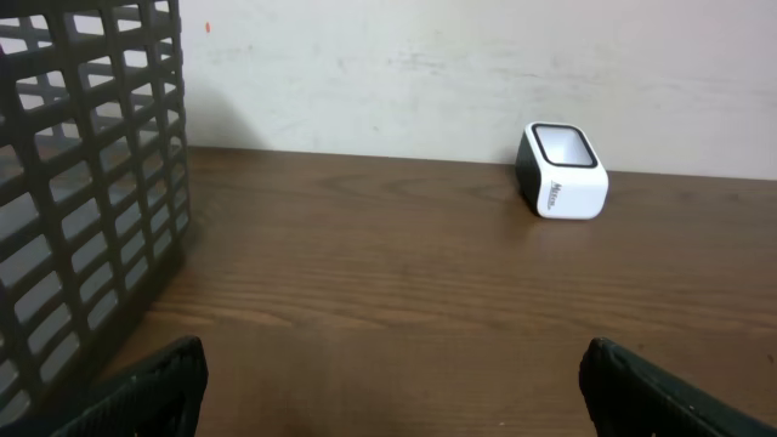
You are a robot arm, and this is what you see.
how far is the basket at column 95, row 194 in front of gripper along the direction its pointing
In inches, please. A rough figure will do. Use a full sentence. Only counting the approach direction, the basket is forward of the fingertip plane by 5 inches.
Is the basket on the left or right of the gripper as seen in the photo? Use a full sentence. Aligning the TCP with the basket requires a shift to the left.
